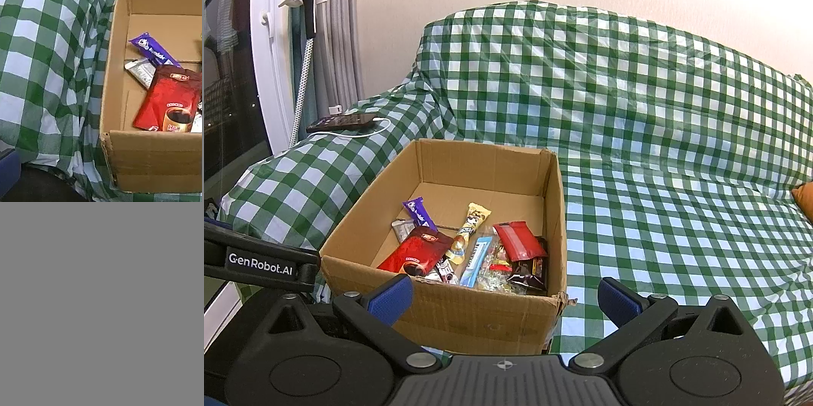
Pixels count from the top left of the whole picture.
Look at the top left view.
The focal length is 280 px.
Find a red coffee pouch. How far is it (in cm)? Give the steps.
Position in the image: (169, 102)
Edge pixels: (146, 92), (197, 109)
Apparent size = sqrt((197 - 146)^2 + (109 - 92)^2) = 54 px
True size ≈ 7.5 cm
Distance from the camera = focal length * true size / apparent size = 280 * 7.5 / 54 = 38.9 cm
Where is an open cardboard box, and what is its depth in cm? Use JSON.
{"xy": [171, 159], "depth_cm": 27.8}
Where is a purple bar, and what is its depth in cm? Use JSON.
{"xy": [153, 53], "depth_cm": 43.4}
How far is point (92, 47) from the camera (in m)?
0.526
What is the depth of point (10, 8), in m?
0.370
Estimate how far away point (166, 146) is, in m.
0.260
